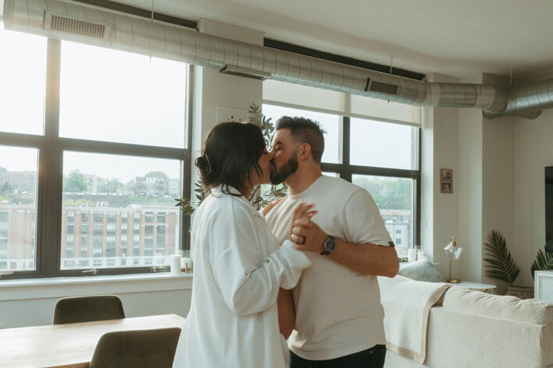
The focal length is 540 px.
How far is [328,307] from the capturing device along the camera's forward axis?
1.65 m

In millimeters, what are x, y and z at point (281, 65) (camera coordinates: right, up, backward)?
(50, 1054, -4854)

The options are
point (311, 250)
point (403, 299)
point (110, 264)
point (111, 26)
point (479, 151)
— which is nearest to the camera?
point (311, 250)

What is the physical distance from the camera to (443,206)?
661 centimetres

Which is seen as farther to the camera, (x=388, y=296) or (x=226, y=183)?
(x=388, y=296)

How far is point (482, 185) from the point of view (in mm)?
6401

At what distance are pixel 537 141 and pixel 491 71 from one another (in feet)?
3.43

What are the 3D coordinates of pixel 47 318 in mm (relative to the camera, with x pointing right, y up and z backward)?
(-1720, -1020, -4157)

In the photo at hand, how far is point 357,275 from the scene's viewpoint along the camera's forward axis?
169cm

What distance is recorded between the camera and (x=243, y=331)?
1449 mm

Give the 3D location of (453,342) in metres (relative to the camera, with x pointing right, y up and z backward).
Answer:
(0.94, -0.85, -2.78)

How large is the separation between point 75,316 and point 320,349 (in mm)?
2161

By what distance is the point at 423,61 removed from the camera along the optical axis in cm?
609

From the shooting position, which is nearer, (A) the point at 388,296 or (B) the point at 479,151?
(A) the point at 388,296

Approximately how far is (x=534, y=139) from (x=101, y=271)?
522 centimetres

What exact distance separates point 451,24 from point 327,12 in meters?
1.17

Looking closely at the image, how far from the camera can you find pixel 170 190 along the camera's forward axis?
199 inches

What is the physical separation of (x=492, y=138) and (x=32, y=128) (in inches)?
199

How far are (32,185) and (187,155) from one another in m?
1.33

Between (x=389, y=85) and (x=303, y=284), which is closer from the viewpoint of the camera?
(x=303, y=284)

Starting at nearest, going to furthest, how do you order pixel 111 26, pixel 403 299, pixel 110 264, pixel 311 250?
pixel 311 250
pixel 403 299
pixel 111 26
pixel 110 264

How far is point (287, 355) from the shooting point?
5.07ft

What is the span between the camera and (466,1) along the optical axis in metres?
4.37
